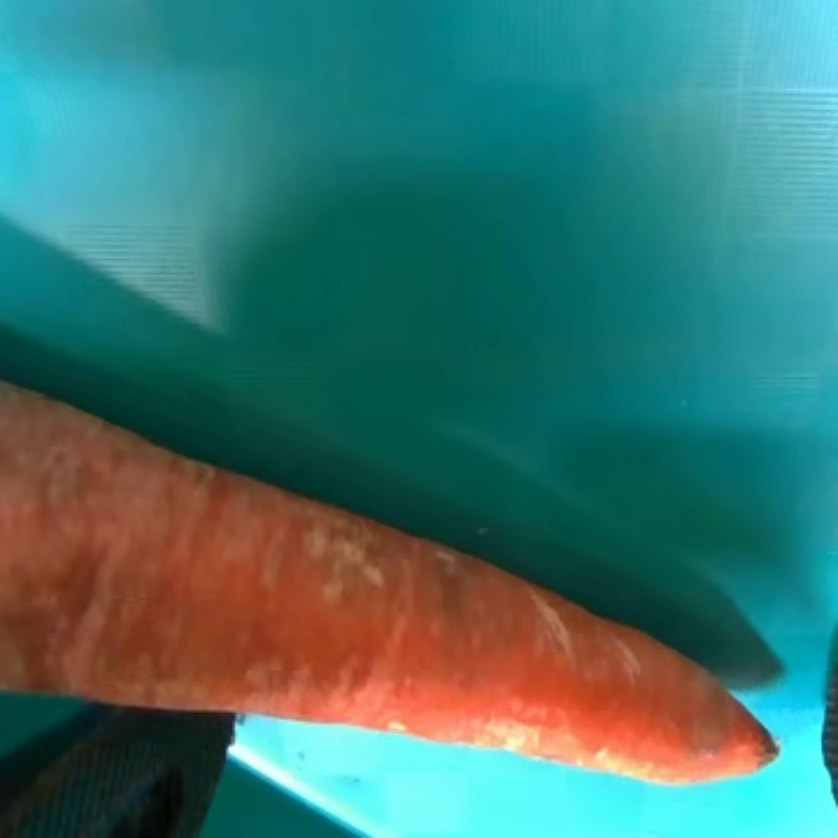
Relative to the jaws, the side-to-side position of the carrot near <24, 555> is 4 cm left.
